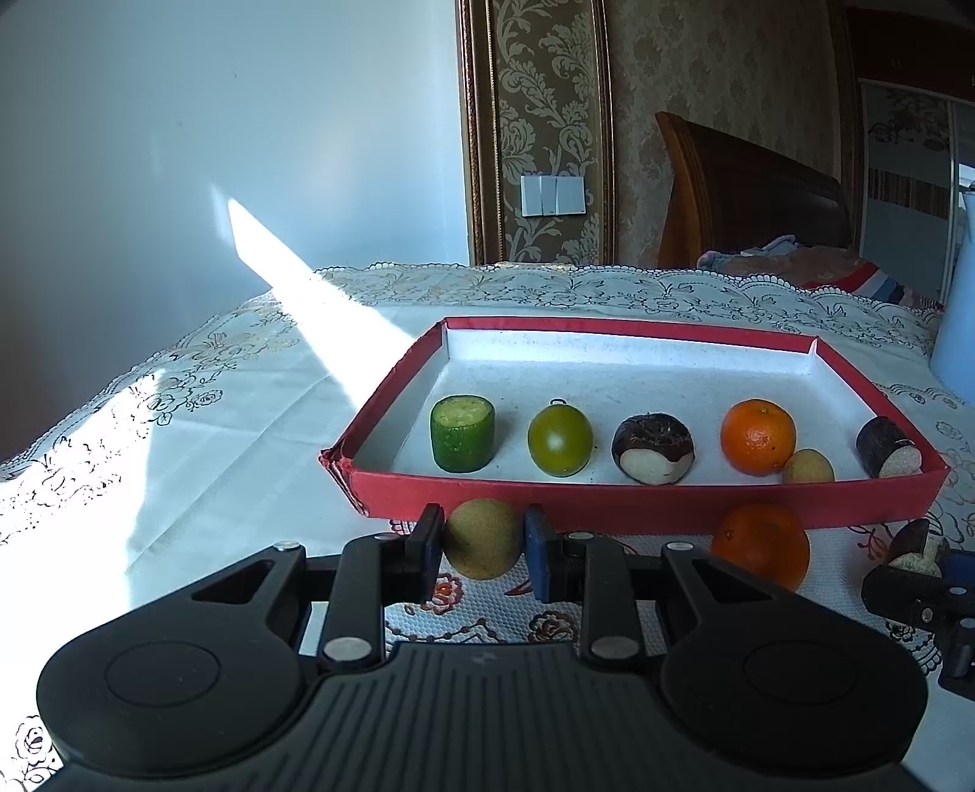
**Looking from the camera, where would a wedge on the green fruit located at column 560, row 432 stop it from drifting sideways into the small tan fruit located at column 807, row 466, left or right?**
right

**Pushed sideways the long way to the frame's border, which border does the bed headboard located at column 736, row 196 hit, left or right?**
left

**If you sort the small tan fruit located at column 807, row 466 and the green fruit located at column 560, row 432 by negative x ascending, which is at index 0, the green fruit located at column 560, row 432 or the small tan fruit located at column 807, row 466?**
the small tan fruit

**If you swept your gaze across the photo from one side edge to the other, which edge, right or left, should you start from to reach the bed headboard located at column 736, row 196 as late as possible?**
left

